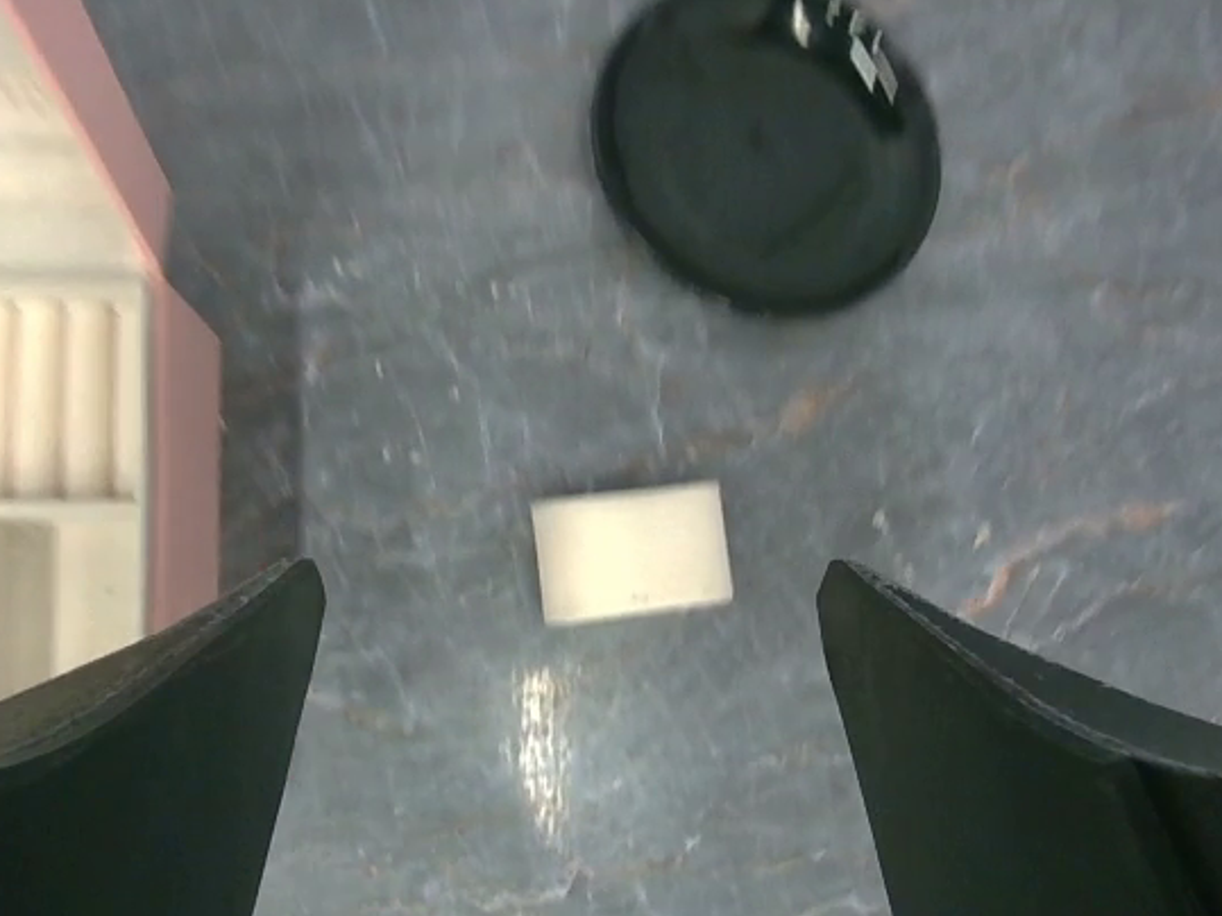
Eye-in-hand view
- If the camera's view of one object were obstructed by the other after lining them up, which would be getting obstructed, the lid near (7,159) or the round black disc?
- the round black disc
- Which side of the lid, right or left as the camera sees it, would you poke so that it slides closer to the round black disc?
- left
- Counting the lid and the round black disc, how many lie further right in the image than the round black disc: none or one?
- none
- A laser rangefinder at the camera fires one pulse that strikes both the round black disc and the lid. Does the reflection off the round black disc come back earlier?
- no
